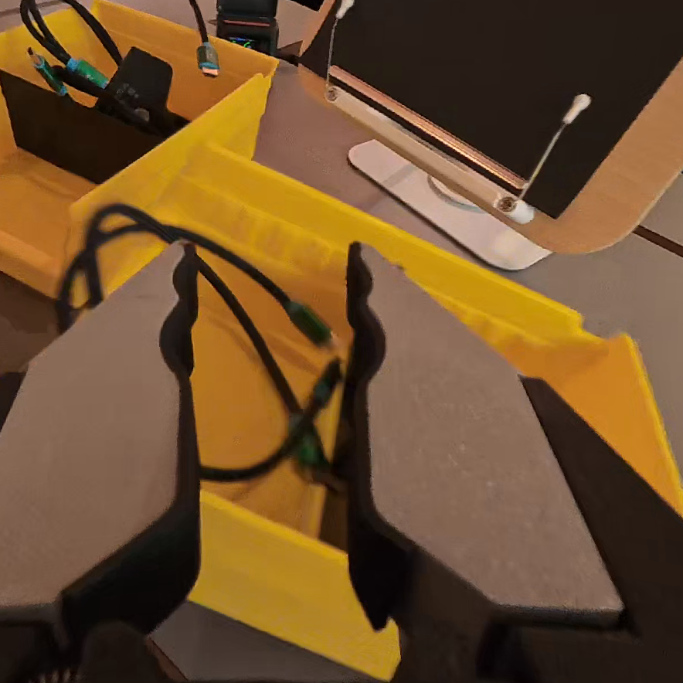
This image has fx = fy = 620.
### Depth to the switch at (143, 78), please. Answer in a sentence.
The switch at (143, 78) appears at a camera distance of 49.8 cm.

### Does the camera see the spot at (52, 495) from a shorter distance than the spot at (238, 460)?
yes

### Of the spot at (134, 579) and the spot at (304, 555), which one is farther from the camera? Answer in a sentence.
Depth comparison of the spot at (304, 555) and the spot at (134, 579): the farther is the spot at (304, 555).

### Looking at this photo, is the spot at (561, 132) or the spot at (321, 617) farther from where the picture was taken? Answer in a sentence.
Of the two, the spot at (561, 132) and the spot at (321, 617), the farther is the spot at (561, 132).

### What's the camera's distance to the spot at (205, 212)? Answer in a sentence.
In this image, the depth of the spot at (205, 212) is roughly 39.1 cm.

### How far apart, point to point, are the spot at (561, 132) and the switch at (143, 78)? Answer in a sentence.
The spot at (561, 132) and the switch at (143, 78) sit about 33.6 cm from each other.

